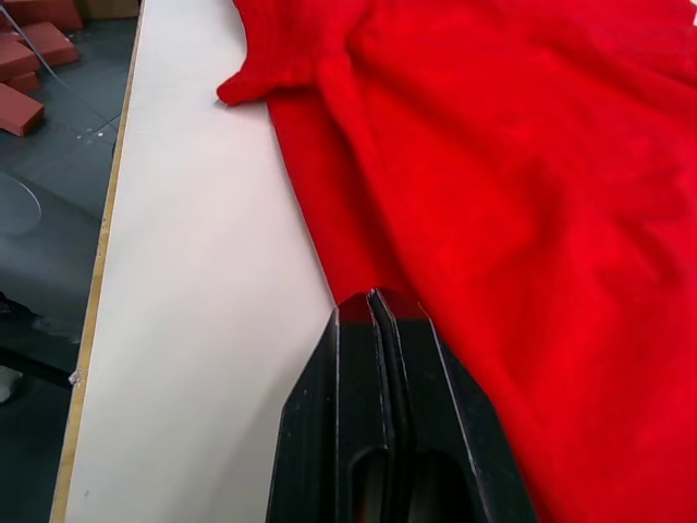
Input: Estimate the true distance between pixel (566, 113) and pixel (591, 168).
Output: About 4.4 cm.
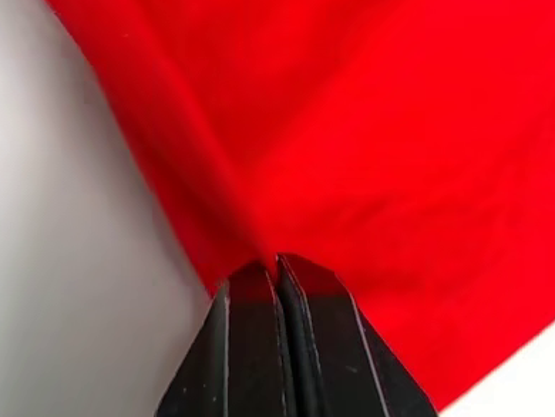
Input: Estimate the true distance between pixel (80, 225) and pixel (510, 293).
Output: About 9.2 cm.
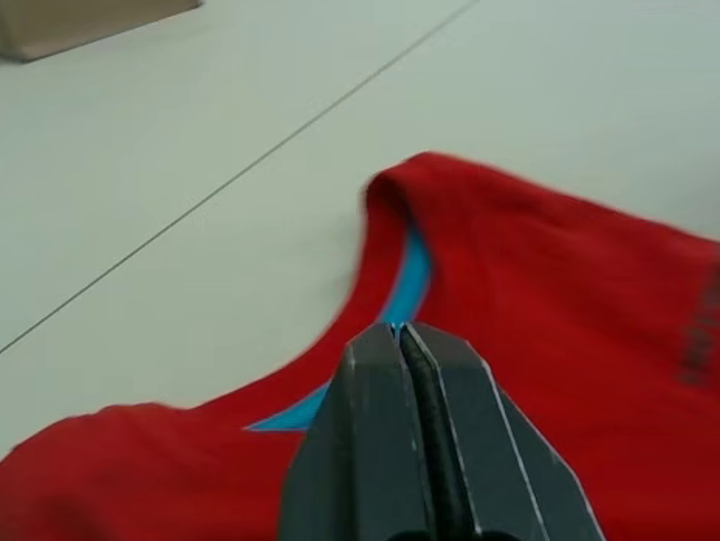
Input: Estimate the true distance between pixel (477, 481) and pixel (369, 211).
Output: About 23.0 cm.
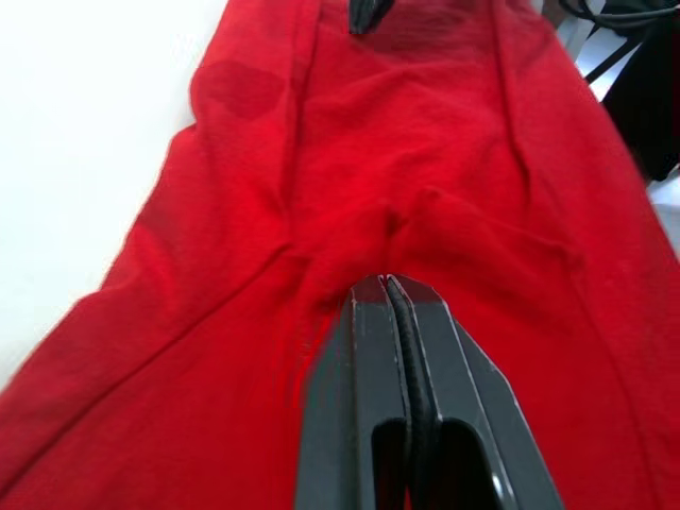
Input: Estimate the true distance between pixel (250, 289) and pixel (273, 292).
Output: About 0.6 cm.
